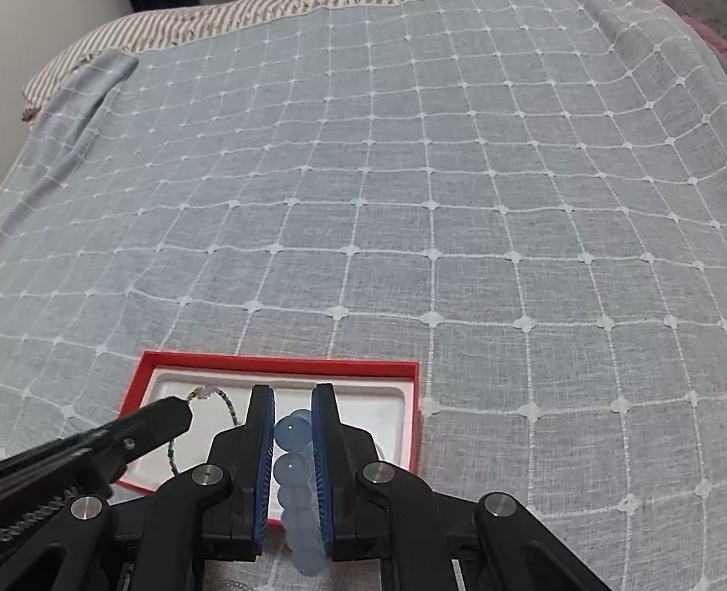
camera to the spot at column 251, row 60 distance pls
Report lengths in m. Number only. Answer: 0.728
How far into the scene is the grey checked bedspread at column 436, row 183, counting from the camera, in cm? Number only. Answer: 45.4
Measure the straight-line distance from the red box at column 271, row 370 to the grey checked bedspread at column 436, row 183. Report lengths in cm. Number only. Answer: 31.0
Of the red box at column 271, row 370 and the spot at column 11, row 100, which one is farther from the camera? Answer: spot at column 11, row 100
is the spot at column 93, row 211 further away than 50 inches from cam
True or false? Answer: False
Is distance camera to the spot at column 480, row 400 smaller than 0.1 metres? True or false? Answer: False
